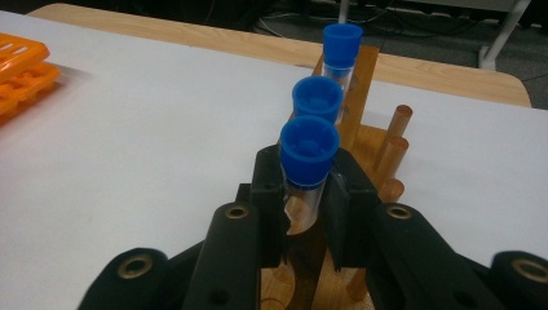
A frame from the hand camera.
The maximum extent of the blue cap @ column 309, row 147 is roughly 1.9 cm.
